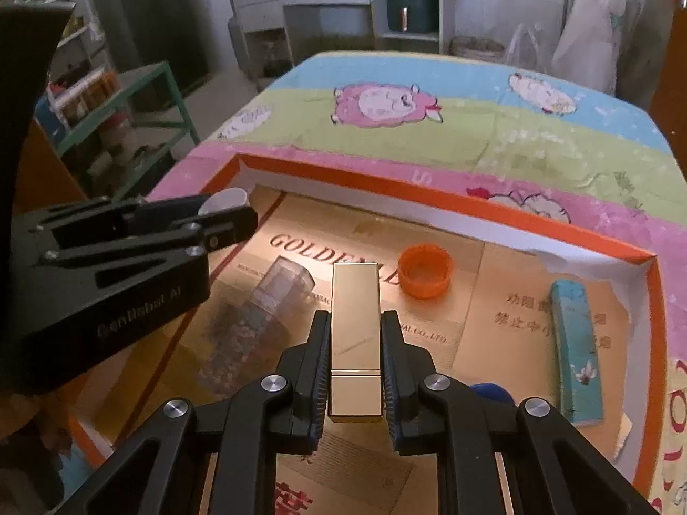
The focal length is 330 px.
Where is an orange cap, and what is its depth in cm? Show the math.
Position in the image: (425, 271)
Opposite edges: (397, 272), (452, 272)
Size in pixels = 452 - 397 = 55 px
Actual size ~ 3.0 cm
Depth = focal length * actual size / size in pixels = 330 * 3.0 / 55 = 18.0 cm
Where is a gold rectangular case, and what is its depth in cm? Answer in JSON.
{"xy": [355, 339], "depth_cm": 10.7}
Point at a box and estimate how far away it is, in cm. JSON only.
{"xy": [449, 203], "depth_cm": 18.2}
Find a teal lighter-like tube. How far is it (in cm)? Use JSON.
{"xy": [577, 352], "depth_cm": 12.5}
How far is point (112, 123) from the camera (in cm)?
140.7
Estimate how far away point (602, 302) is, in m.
0.15
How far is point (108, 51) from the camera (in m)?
1.49
